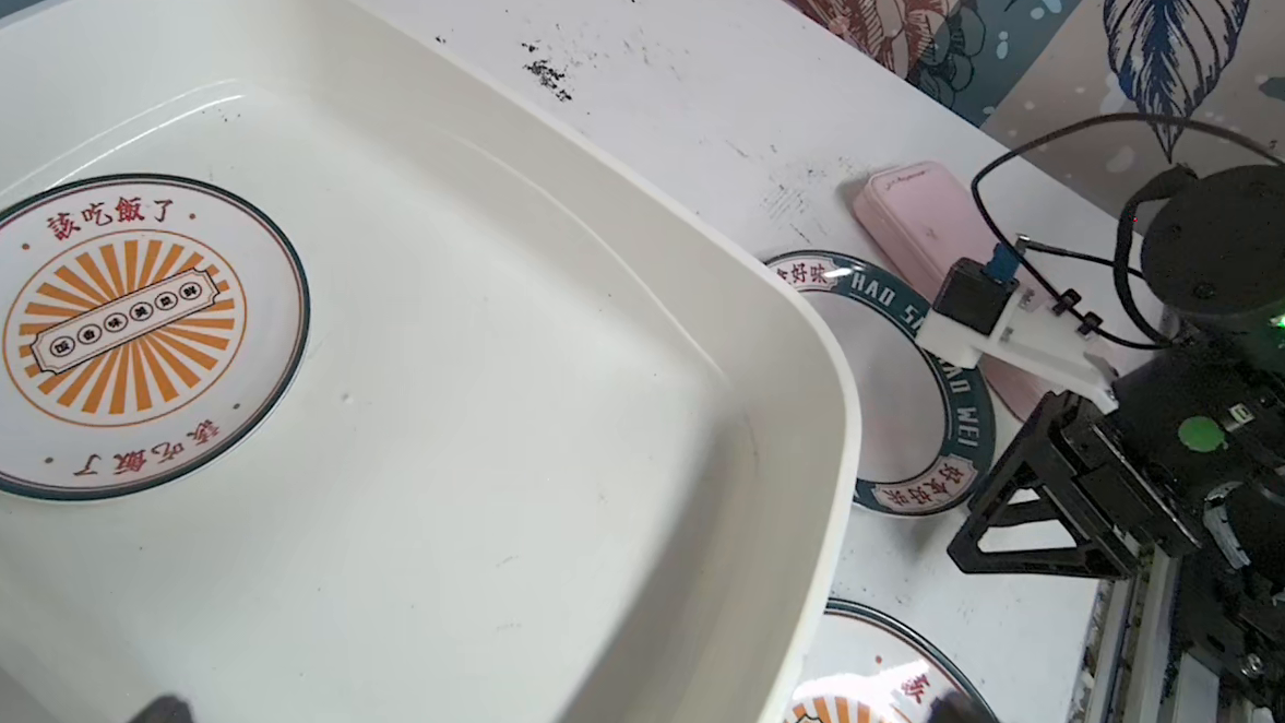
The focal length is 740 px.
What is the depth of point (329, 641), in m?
0.33
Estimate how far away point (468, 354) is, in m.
0.43
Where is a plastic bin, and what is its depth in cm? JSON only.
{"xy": [535, 484], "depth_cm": 39.5}
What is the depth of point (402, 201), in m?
0.48
